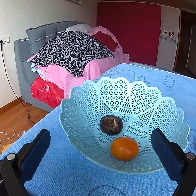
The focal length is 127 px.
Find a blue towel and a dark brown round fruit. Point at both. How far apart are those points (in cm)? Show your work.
Blue towel: pixel (70, 182), depth ≈ 13.2 cm
Dark brown round fruit: pixel (111, 125), depth ≈ 20.2 cm
Gap in the image plane ≈ 8.5 cm
Depth gap = 20.2 − 13.2 = 7.0 cm
Total distance = √(gap in the image plane² + depth gap²) = √(8.5² + 7.0²) = 11.0 cm
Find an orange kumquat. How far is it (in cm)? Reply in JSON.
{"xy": [124, 148], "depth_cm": 15.7}
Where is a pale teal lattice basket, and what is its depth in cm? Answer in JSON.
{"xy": [142, 96], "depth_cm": 27.2}
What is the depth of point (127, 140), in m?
0.167
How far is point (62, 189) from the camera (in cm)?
11.9
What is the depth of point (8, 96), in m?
1.376
